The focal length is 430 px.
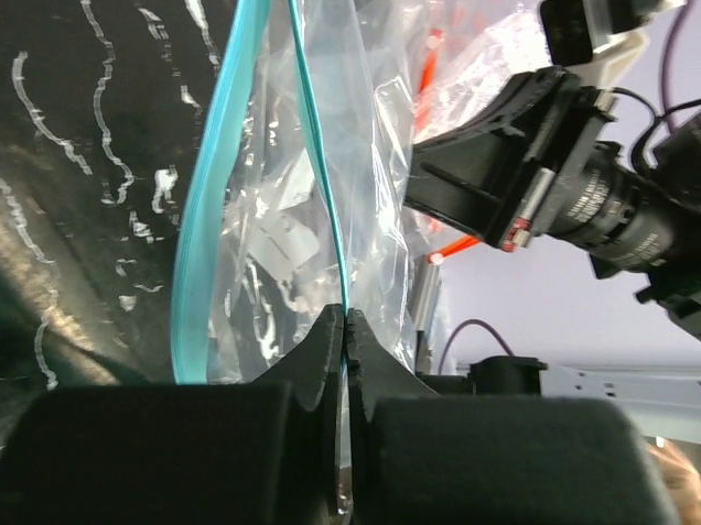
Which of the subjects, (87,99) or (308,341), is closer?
(308,341)

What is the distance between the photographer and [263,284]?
0.252 metres

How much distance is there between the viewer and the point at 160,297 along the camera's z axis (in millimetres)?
180

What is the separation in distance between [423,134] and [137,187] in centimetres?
42.2

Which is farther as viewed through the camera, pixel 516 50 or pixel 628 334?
pixel 628 334

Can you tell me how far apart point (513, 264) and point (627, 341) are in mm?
242

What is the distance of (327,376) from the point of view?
88 mm

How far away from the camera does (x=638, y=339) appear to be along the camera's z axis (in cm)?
73.5

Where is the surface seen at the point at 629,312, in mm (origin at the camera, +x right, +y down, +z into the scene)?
(472, 84, 717)

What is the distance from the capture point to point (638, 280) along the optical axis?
692mm

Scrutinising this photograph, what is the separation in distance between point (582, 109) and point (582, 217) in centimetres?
6.1

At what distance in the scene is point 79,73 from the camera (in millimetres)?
153

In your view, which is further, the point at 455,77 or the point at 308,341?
the point at 455,77

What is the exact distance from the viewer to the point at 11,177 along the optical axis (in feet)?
0.424

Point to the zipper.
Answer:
(322,163)

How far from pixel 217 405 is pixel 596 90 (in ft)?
0.824

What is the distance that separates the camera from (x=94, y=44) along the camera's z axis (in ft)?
0.522

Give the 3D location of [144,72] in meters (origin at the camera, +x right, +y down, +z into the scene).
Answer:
(-0.087, -0.081, 0.181)
